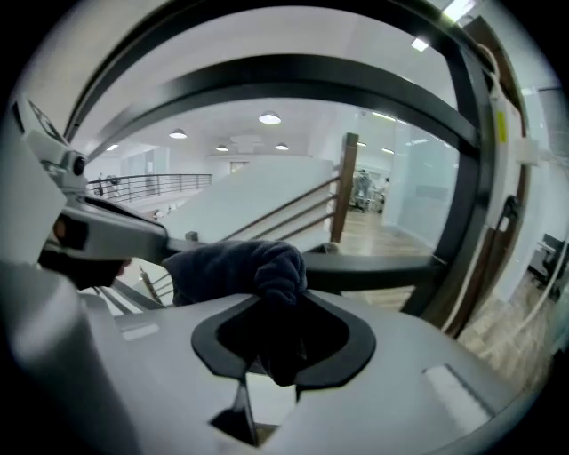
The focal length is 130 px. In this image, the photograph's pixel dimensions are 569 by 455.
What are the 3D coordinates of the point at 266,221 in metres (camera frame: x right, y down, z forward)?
(-0.257, -0.019, 1.603)

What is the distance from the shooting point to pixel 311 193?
56.58 inches

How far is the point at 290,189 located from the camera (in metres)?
1.481

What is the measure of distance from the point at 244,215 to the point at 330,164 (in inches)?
46.21

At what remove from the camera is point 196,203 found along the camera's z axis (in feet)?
5.379

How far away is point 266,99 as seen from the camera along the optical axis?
3302 mm

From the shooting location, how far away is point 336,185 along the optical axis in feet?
4.591

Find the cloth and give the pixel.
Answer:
(236, 267)

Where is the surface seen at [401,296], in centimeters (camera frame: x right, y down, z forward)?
(82.0, 52.8, 72.3)

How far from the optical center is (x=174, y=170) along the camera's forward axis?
4.749m

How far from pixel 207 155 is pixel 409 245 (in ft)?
29.641

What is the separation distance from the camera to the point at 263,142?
5733 millimetres

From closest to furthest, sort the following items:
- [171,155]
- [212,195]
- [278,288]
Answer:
[278,288] < [212,195] < [171,155]

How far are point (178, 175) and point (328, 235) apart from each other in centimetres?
693.8

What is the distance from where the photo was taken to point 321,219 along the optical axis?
1.524 meters

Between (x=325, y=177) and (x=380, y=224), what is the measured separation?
6.664ft

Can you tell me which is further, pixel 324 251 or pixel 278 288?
pixel 324 251

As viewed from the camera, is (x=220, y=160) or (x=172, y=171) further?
(x=220, y=160)
